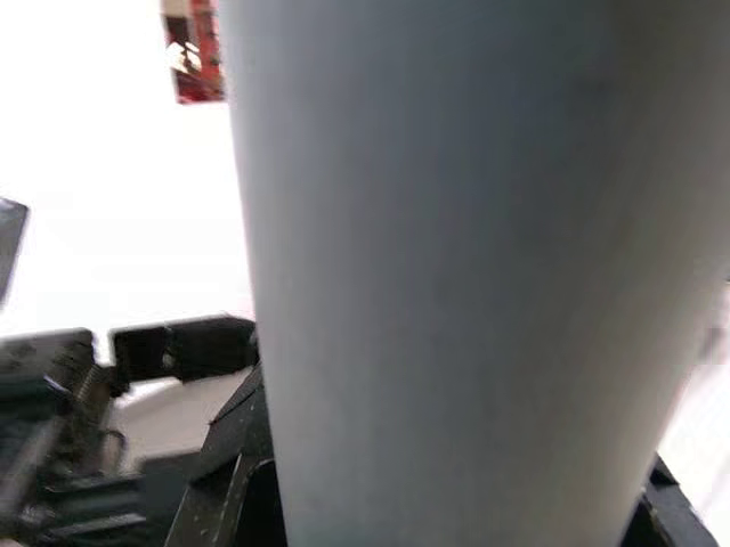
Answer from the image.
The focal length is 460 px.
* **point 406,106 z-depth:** 4.1 centimeters
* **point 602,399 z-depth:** 4.9 centimeters
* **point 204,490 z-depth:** 6.3 centimeters
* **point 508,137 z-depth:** 4.0 centimeters
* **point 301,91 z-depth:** 4.3 centimeters
